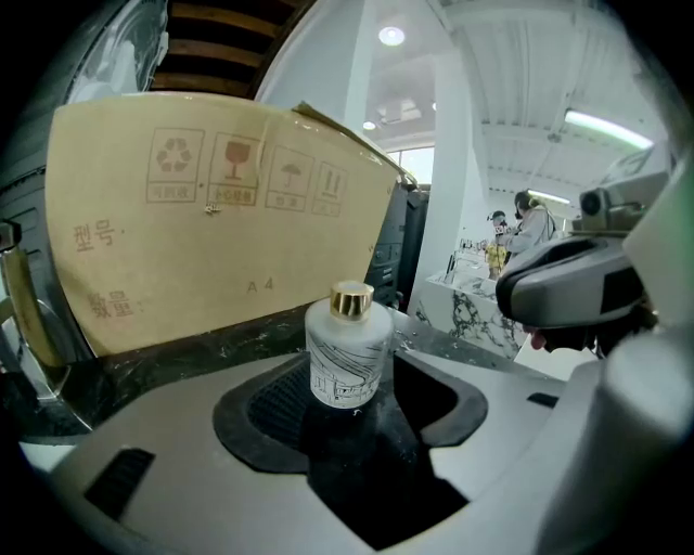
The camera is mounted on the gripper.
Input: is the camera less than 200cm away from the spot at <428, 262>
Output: yes
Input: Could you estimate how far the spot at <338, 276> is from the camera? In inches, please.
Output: about 12.2in
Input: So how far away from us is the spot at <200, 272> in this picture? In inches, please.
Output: about 5.5in
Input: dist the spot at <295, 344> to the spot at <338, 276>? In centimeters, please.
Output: about 15.4cm
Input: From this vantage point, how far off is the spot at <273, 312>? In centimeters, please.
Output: about 23.4cm
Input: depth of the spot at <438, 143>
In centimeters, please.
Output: about 88.2cm
